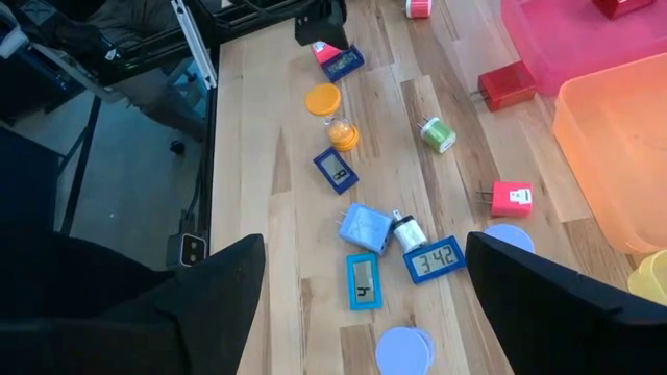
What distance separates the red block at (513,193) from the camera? It's 361mm away.
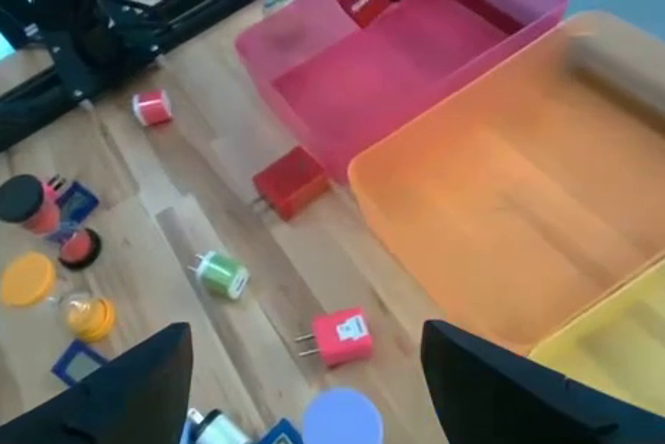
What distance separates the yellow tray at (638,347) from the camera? It's 320mm away.
